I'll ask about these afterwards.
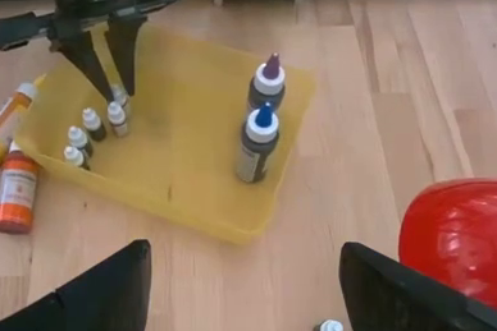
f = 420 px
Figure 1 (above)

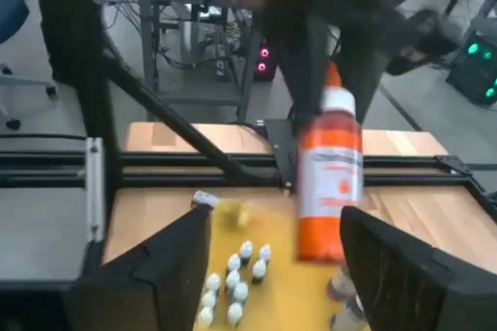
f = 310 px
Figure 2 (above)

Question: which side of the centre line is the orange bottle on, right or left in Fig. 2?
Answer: right

